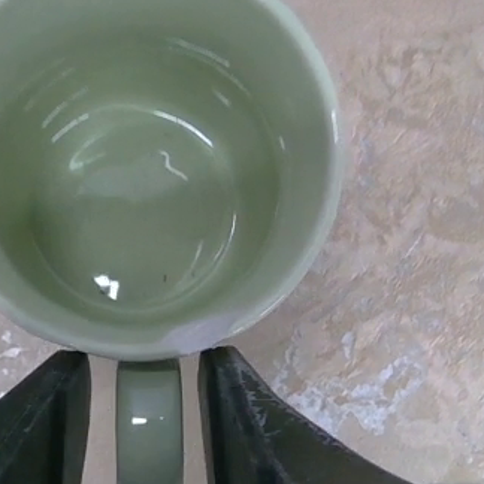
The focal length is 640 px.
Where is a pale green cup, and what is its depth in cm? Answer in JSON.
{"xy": [133, 147], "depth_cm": 18.3}
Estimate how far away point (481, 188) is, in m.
0.232
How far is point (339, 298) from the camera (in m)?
0.226
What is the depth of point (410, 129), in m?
0.233
